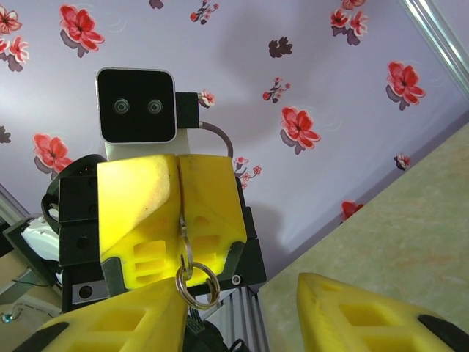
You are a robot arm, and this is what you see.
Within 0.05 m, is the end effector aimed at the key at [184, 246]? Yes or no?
yes
